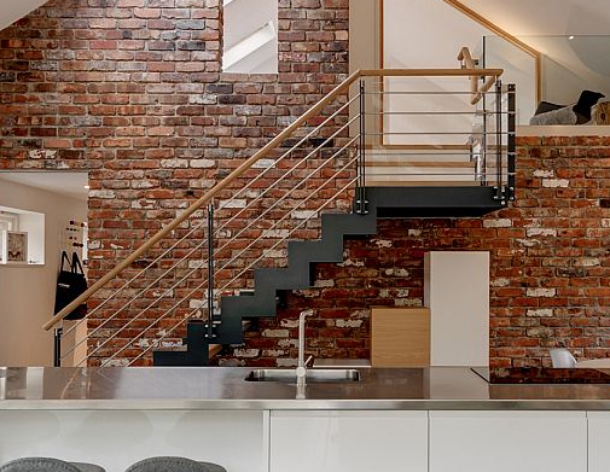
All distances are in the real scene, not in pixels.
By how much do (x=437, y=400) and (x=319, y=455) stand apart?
49 centimetres

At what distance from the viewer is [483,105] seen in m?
7.41

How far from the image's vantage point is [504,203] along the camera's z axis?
711 cm

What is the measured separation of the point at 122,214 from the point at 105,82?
3.65 feet

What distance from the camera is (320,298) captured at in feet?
27.9

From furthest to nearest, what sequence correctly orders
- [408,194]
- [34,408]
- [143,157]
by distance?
[143,157] → [408,194] → [34,408]

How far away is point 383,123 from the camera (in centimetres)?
836

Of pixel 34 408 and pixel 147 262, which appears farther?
pixel 147 262

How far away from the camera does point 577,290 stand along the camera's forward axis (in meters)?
8.41

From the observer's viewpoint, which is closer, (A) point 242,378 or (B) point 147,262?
(A) point 242,378

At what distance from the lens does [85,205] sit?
40.6ft

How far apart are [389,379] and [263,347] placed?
410 cm

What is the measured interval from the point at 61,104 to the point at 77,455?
487cm

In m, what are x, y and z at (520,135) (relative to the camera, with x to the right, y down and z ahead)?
(1.77, -0.83, 8.32)

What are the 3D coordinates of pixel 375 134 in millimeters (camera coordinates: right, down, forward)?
(567, -823, 8215)

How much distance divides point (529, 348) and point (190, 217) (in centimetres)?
298

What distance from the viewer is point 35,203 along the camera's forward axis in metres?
10.5

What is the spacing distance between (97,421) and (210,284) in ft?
9.84

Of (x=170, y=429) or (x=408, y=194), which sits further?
(x=408, y=194)

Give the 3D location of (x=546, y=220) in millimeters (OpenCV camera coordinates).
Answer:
(1986, -134, 8385)

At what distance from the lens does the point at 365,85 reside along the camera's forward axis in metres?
8.17

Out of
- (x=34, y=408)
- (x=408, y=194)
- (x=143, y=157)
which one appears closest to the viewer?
(x=34, y=408)

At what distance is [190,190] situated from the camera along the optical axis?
8.51 m
